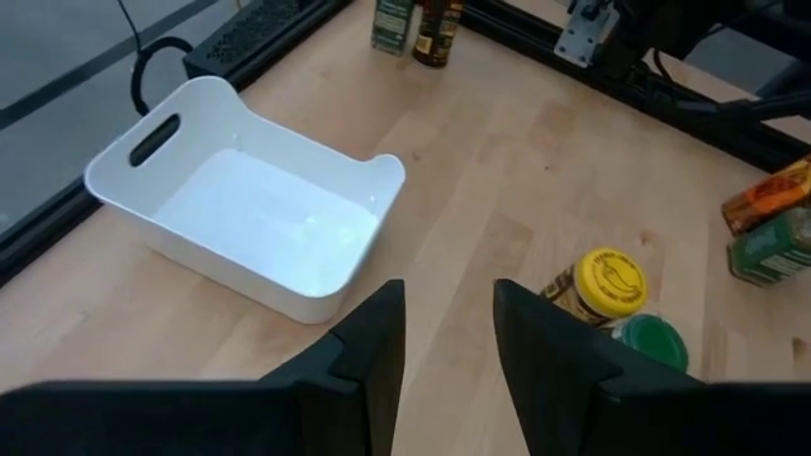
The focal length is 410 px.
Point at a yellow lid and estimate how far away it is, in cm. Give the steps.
Pixel: (610, 278)
Opposite edges: (584, 256), (638, 310)
Size in pixels = sqrt((638 - 584)**2 + (310 - 256)**2) = 76 px
Actual size ~ 4.8 cm
Distance = focal length * actual size / size in pixels = 410 * 4.8 / 76 = 25.9 cm
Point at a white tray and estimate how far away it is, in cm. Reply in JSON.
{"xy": [251, 203], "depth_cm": 37.2}
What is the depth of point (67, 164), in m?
1.28
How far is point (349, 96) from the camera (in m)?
0.47
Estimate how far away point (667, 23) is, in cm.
49.3
